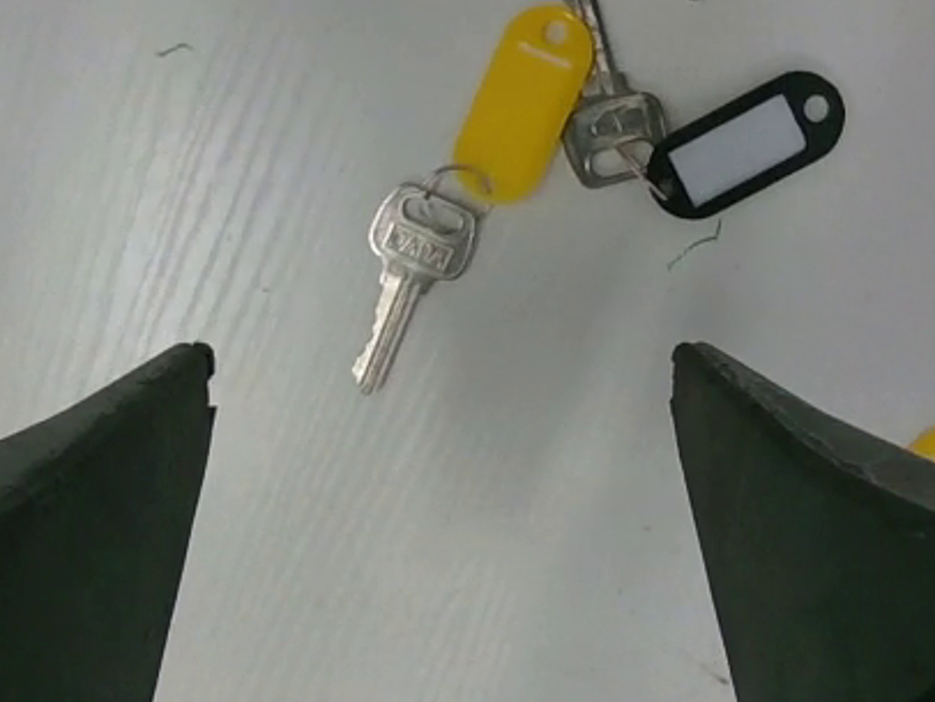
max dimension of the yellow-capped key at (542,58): 4.8 centimetres
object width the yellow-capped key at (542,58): 2.1 centimetres
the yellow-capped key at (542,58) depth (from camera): 21.1 centimetres
